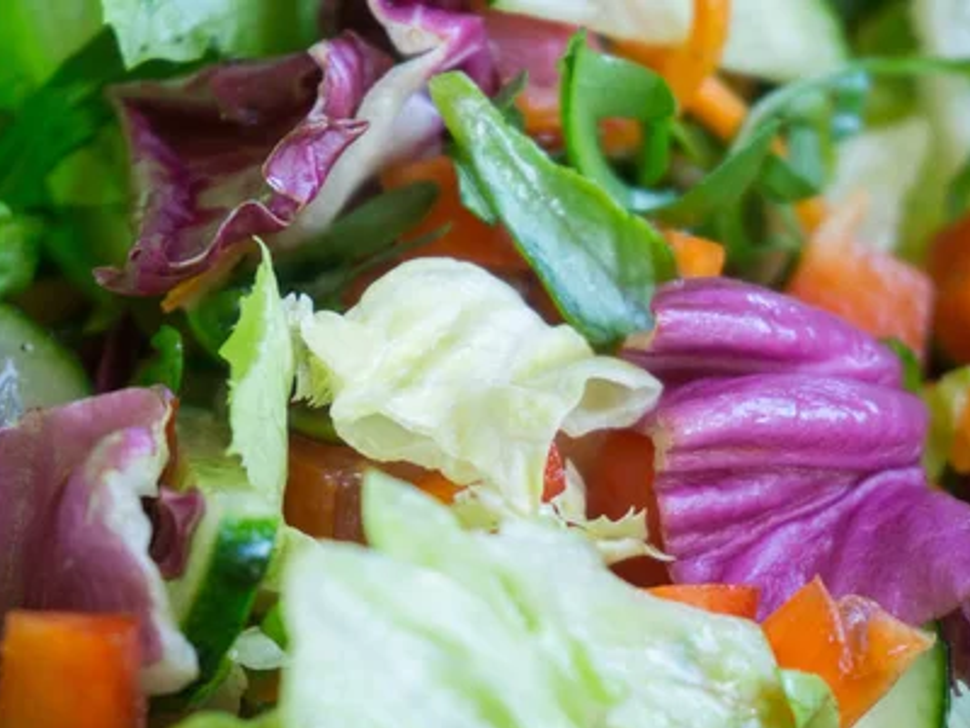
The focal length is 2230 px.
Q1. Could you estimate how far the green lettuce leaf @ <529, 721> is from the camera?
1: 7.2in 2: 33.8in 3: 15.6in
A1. 1

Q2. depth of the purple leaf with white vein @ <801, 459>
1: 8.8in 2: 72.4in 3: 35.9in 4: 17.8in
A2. 1

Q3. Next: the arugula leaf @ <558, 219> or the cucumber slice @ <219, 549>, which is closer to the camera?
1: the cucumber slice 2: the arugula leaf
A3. 1

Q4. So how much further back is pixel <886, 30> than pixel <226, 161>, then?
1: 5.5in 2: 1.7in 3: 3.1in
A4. 3

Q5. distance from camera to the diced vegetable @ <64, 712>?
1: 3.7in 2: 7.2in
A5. 2

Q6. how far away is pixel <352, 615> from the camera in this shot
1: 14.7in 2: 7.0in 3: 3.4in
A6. 2

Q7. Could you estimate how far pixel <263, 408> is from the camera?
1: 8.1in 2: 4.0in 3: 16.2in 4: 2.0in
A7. 1

